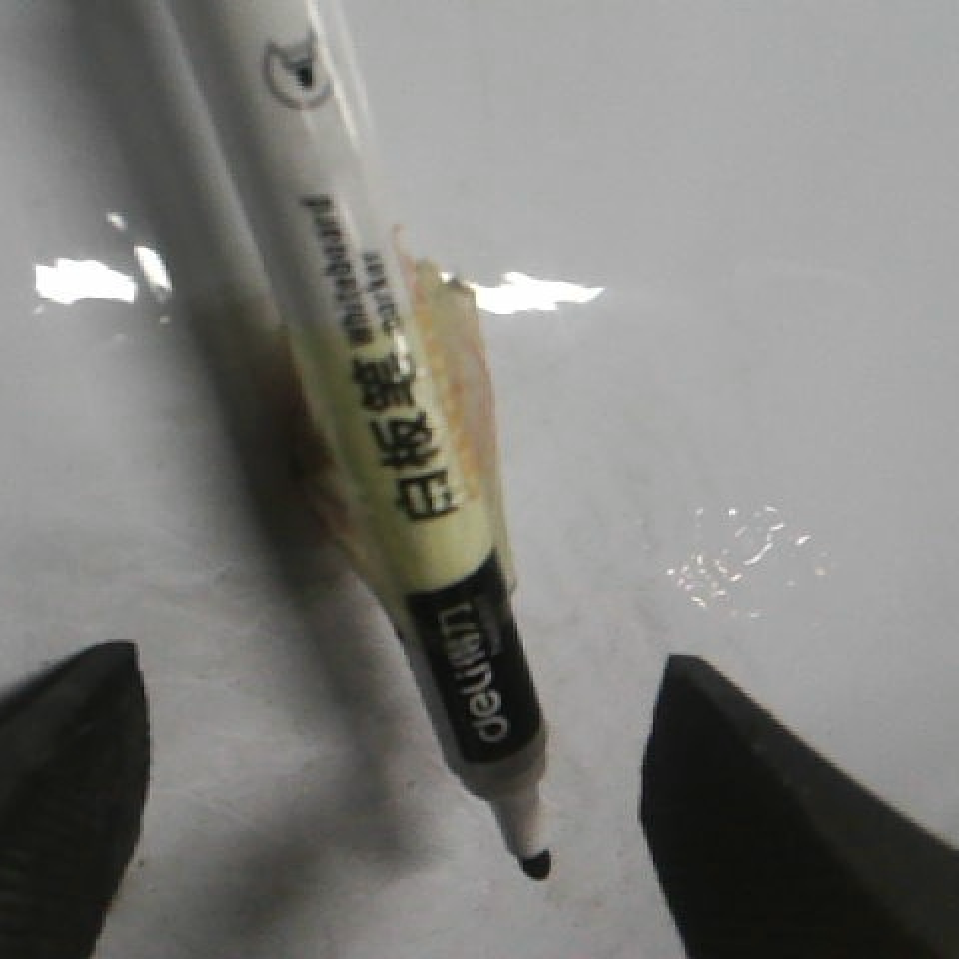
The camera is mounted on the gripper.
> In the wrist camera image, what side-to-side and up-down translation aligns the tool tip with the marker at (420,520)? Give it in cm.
0.3 right / 2.5 up
